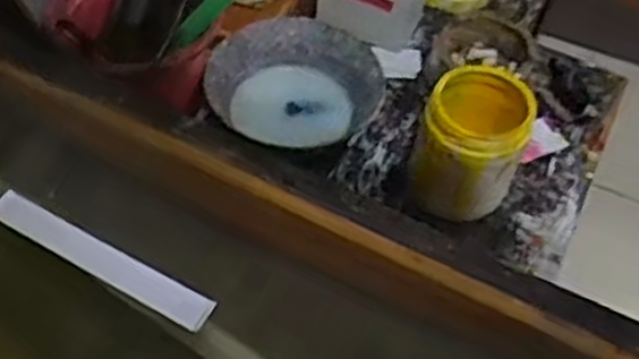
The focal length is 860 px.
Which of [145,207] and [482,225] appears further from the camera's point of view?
[482,225]

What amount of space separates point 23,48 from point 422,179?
14.34 inches

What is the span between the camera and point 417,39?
886 millimetres

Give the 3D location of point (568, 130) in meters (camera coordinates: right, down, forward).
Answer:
(0.220, -0.045, 0.820)

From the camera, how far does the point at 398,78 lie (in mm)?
846

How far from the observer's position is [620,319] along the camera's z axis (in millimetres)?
549

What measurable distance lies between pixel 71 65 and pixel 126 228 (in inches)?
5.47

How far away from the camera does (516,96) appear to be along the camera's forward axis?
28.97 inches

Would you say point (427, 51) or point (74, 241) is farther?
point (427, 51)

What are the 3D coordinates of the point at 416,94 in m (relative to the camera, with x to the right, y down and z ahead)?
(0.090, -0.082, 0.847)

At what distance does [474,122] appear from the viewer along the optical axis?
0.76 meters

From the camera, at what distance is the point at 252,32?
2.608ft

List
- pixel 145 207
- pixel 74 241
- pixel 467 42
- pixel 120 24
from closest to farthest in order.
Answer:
pixel 74 241, pixel 145 207, pixel 120 24, pixel 467 42

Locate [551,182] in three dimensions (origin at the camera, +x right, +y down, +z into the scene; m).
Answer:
(0.197, 0.002, 0.788)

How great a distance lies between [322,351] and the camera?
0.64 meters

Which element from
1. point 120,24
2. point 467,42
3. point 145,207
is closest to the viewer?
point 145,207

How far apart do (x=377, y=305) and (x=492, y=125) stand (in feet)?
0.70

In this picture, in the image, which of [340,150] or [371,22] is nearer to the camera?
[340,150]

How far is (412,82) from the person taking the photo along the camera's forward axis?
33.54 inches

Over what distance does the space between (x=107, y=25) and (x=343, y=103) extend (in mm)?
228

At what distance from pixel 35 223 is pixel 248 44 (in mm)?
325

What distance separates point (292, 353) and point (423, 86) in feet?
1.08

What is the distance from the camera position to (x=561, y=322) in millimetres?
546
